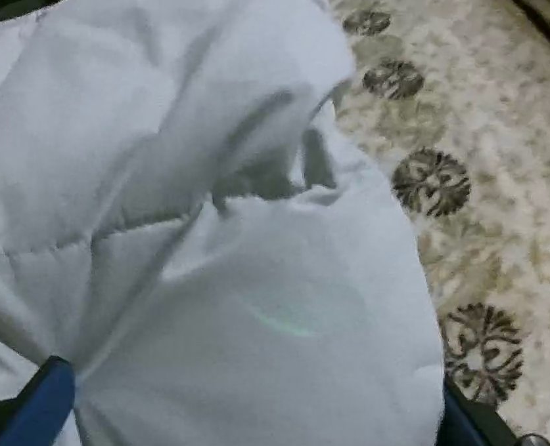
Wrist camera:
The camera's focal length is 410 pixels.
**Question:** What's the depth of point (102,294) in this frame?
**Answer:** 10.7 centimeters

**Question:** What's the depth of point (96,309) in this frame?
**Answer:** 10.7 centimeters

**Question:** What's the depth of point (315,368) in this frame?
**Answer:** 8.7 centimeters

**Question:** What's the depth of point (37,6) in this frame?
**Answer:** 67.8 centimeters

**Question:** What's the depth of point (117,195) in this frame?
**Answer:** 11.5 centimeters

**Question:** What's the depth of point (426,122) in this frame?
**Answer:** 24.2 centimeters

